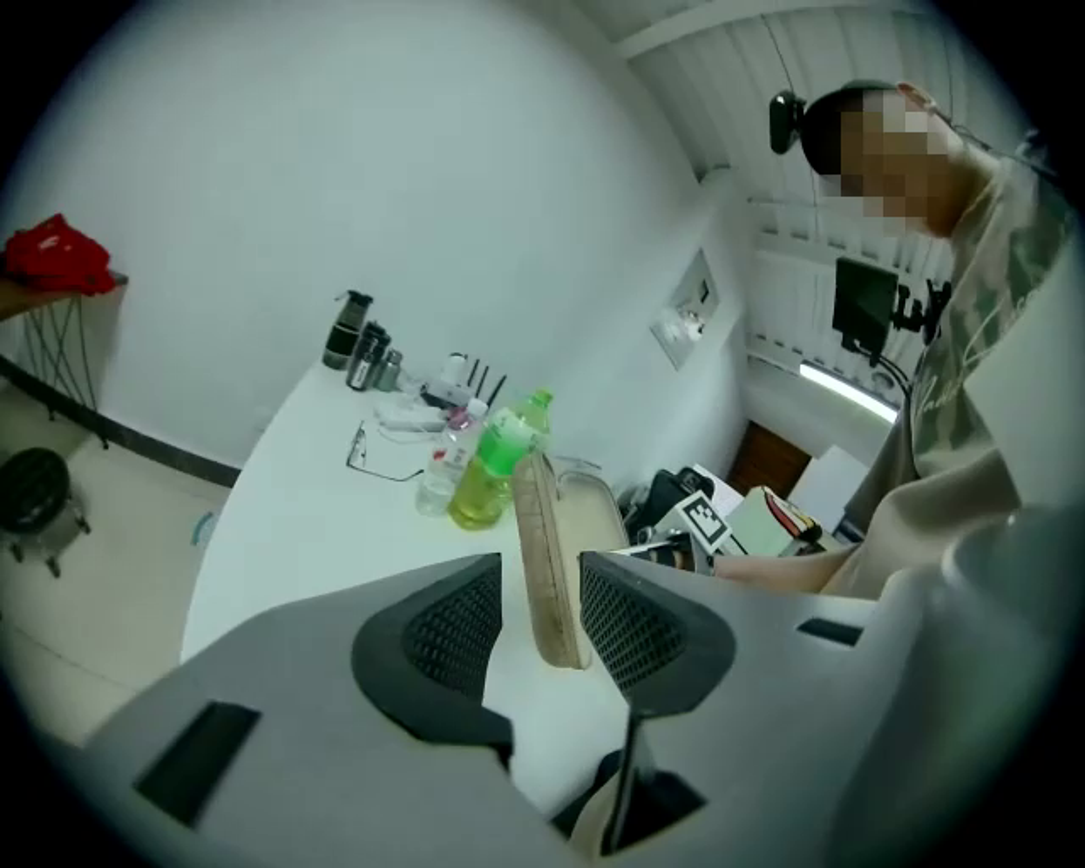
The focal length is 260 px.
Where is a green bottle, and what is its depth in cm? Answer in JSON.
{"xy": [514, 433], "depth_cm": 41.7}
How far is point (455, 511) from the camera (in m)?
0.461
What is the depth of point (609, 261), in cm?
112.2
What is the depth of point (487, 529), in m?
0.503
